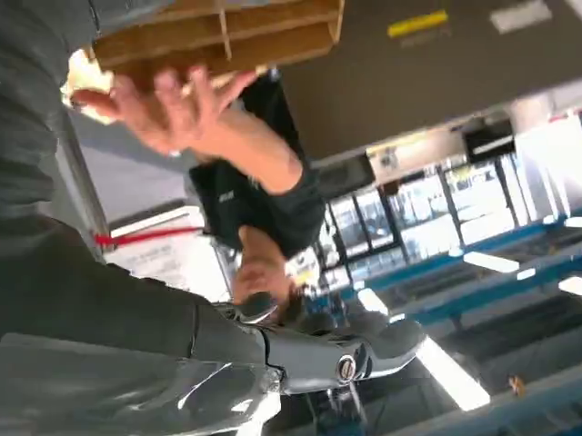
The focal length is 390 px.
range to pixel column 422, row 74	41.4 cm
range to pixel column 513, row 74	39.5 cm
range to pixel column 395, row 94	41.1 cm
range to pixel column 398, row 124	39.6 cm
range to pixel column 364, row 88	42.0 cm
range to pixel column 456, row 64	41.1 cm
